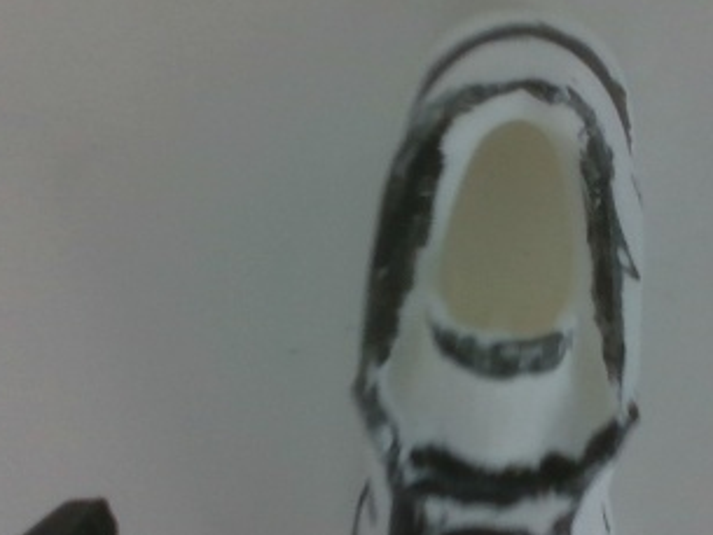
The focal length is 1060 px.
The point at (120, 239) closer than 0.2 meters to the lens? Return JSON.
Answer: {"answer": false}
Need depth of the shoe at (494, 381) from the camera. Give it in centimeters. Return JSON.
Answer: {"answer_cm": 17.7}
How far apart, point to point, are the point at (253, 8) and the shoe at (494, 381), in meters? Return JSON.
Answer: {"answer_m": 0.112}
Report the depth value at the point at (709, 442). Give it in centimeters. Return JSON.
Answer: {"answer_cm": 23.3}
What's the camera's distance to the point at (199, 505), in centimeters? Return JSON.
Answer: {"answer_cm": 25.6}
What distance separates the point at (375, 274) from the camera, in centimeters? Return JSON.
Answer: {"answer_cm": 20.2}
